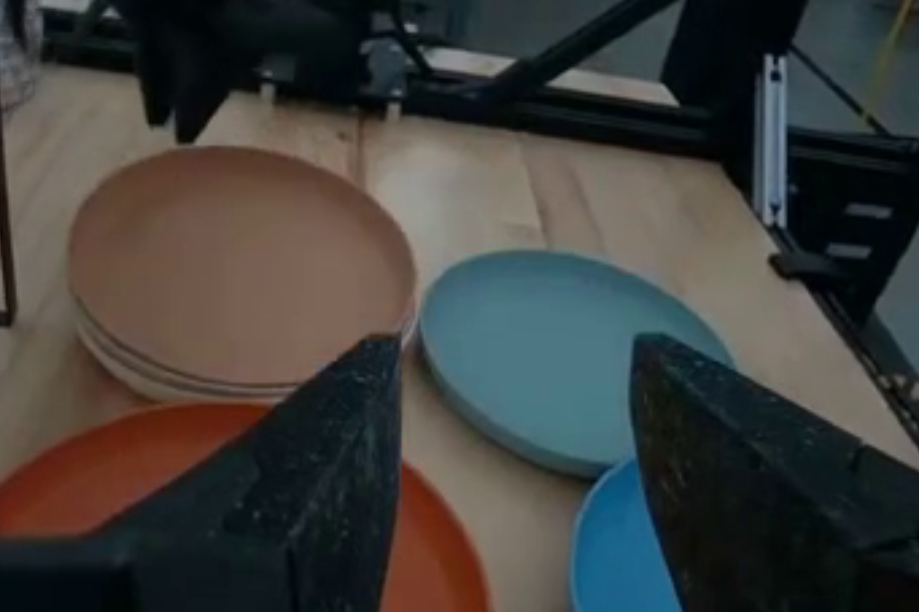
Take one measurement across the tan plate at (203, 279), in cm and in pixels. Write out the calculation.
True size ≈ 18.0 cm
Edges: (70, 238), (413, 295)
Apparent size = √((413 − 70)² + (295 − 238)²) = 348 px
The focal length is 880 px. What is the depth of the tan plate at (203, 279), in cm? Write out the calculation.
Depth = focal length × true size ÷ apparent size = 880 × 18.0 ÷ 348 = 45.5 cm
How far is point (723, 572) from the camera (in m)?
0.081
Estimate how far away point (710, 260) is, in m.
0.647
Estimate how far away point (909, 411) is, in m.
0.534
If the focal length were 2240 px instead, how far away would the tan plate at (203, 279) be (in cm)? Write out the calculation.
Depth = focal length × true size ÷ apparent size = 2240 × 18.0 ÷ 348 = 115.9 cm
